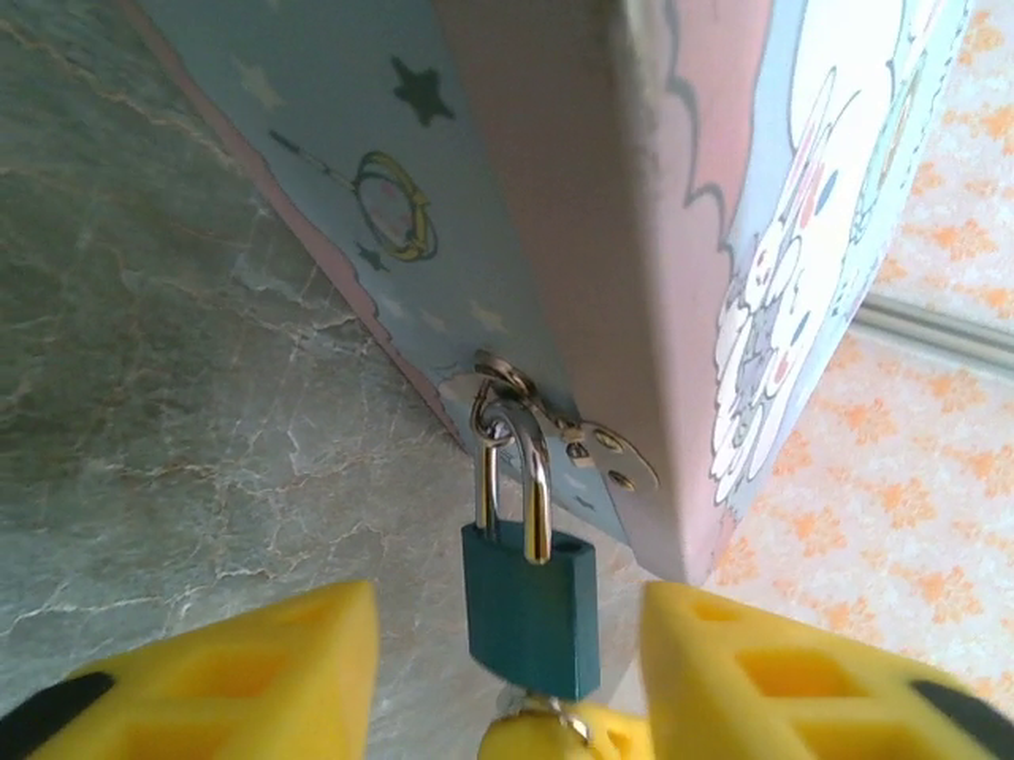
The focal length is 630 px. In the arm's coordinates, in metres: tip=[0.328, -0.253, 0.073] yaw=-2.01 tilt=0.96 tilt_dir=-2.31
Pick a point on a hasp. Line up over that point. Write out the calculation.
Hasp: at (602, 453)
Where the gripper would land: (260, 446)
Gap right in the image ≈ 0.024 m
Gap up in the image ≈ 0.014 m
Image right, in the arm's axes = (cos(yaw), sin(yaw)) = (cos(-2.01), sin(-2.01)) = (-0.425, -0.905)
Image up, in the arm's axes = (-sin(yaw), cos(yaw)) = (0.905, -0.425)
Move = gap right · image right + gap up · image up = 0.024 · (-0.425, -0.905) + 0.014 · (0.905, -0.425) = (0.002, -0.028) m
Goal = tip + move = (0.328, -0.253) + (0.002, -0.028) = (0.330, -0.281) m
Length of the move = √(0.002² + (-0.028)²) = 0.028 m
Lined up already (within 0.02 m)? 0.028 ≥ 0.02, so no
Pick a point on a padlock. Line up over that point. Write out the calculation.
Padlock: at (531, 608)
Where the gripper would land: (260, 446)
Gap right in the image ≈ 0.005 m
Gap up in the image ≈ -0.006 m
Image right, in the arm's axes = (cos(yaw), sin(yaw)) = (cos(-2.01), sin(-2.01)) = (-0.425, -0.905)
Image up, in the arm's axes = (-sin(yaw), cos(yaw)) = (0.905, -0.425)
Move = gap right · image right + gap up · image up = 0.005 · (-0.425, -0.905) + (-0.006) · (0.905, -0.425) = (-0.008, -0.002) m
Goal = tip + move = (0.328, -0.253) + (-0.008, -0.002) = (0.320, -0.255) m
Length of the move = √((-0.008)² + (-0.002)²) = 0.008 m
Lined up already (within 0.02 m)? 0.008 < 0.02, so yes
